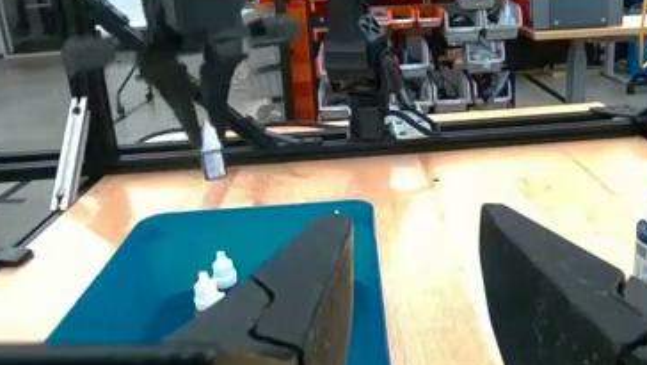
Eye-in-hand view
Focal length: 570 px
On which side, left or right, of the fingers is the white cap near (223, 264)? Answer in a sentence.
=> To grasp the white cap near (223, 264), the jaws have to slide left.
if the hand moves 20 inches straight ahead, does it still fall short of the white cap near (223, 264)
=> No.
